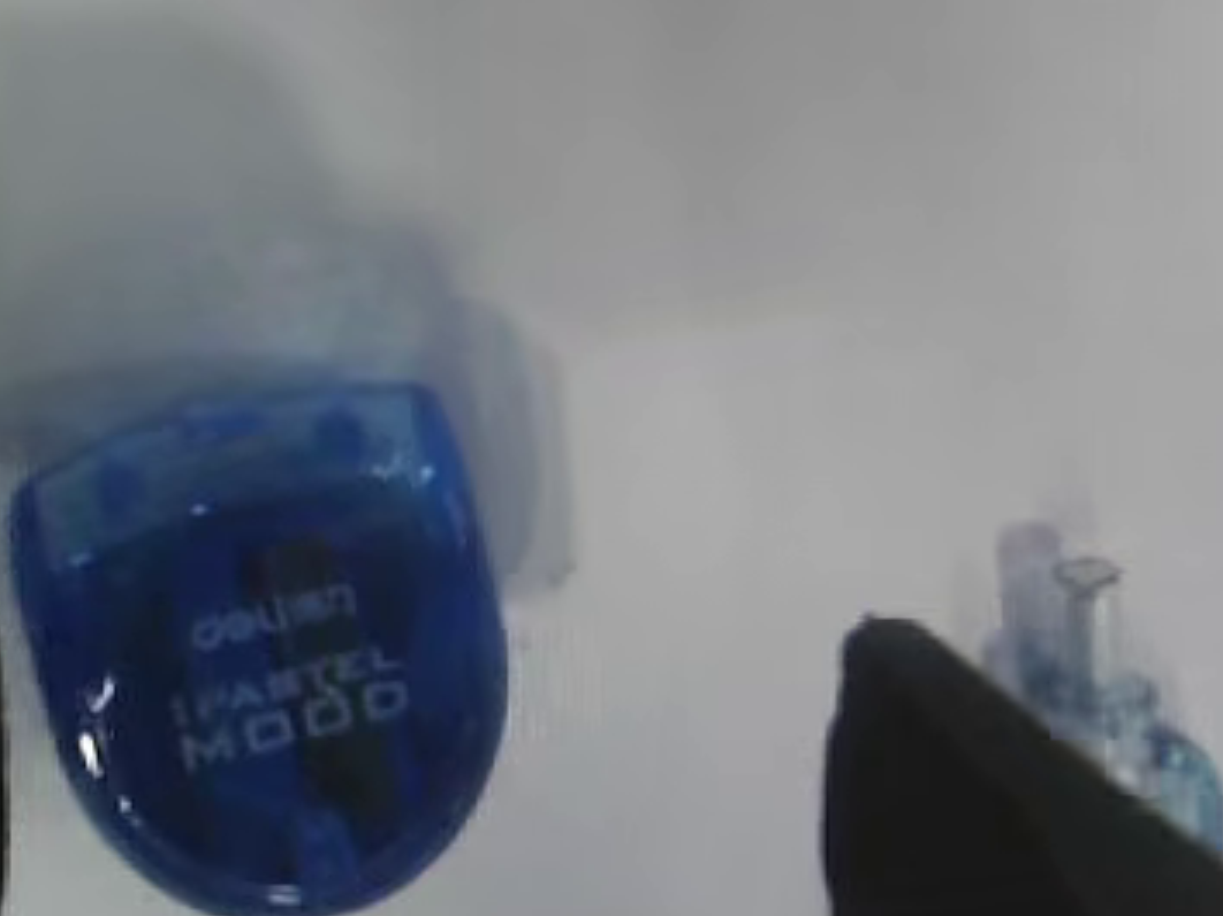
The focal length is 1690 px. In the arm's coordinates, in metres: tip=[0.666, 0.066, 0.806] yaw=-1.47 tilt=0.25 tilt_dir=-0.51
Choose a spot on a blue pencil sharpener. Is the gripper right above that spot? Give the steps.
Blue pencil sharpener: pixel (267, 703)
Going straight down, the gripper lands at: (404, 694)
Error right in the image ≈ -0.010 m
Error up in the image ≈ 0.000 m
Image right, in the arm's axes = (cos(yaw), sin(yaw)) = (cos(-1.47), sin(-1.47)) = (0.101, -0.995)
Image up, in the arm's axes = (-sin(yaw), cos(yaw)) = (0.995, 0.101)
Move = error right × image right + error up × image up = -0.010 × (0.101, -0.995) + 0.000 × (0.995, 0.101) = (-0.001, 0.010) m
New position = tip + move = (0.666, 0.066) + (-0.001, 0.010) = (0.665, 0.076) m
Distance to move = √((-0.001)² + 0.010²) = 0.010 m
Lined up (within 0.02 m)? 0.010 < 0.02, so yes
